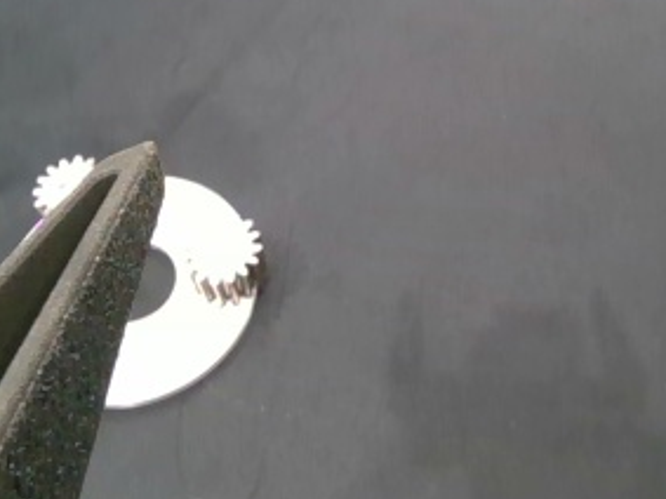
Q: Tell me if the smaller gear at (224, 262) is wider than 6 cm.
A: No
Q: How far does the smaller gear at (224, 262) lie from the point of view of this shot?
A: 16.0 in
